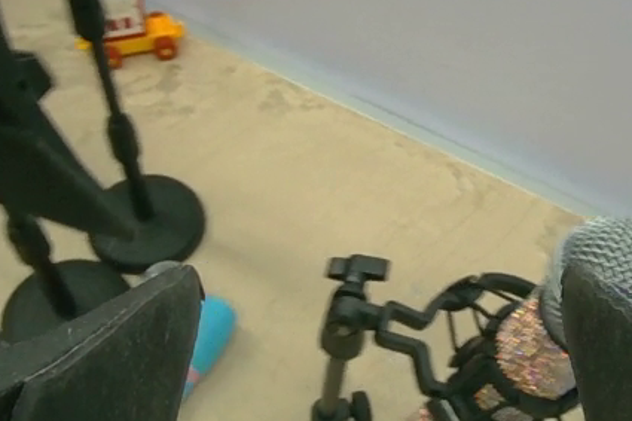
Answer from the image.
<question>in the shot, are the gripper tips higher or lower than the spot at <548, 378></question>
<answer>higher</answer>
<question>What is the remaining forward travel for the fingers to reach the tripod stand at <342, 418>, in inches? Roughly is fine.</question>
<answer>3 in</answer>
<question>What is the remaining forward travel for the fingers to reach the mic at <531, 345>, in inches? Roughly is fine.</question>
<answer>2 in</answer>
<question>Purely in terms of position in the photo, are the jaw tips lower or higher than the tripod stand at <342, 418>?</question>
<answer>higher</answer>
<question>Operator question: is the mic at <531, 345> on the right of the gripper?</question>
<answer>yes</answer>
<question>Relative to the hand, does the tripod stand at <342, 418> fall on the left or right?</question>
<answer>left</answer>
